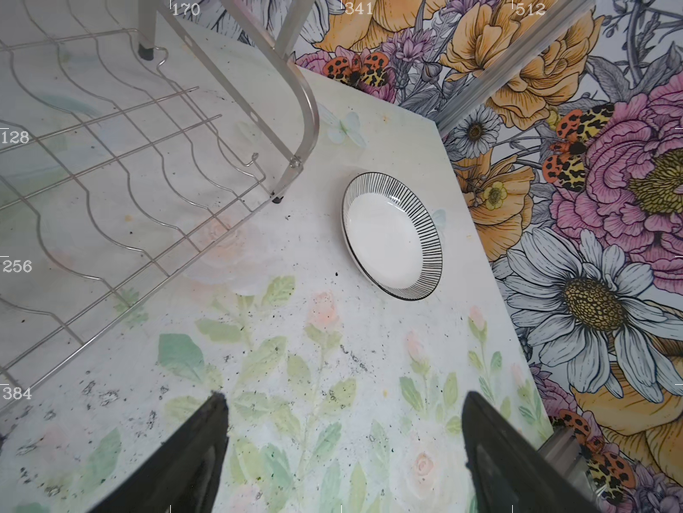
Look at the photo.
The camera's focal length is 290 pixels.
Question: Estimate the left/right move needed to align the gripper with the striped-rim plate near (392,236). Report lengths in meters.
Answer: right: 0.074 m

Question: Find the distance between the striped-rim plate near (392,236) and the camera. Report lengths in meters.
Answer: 0.488 m

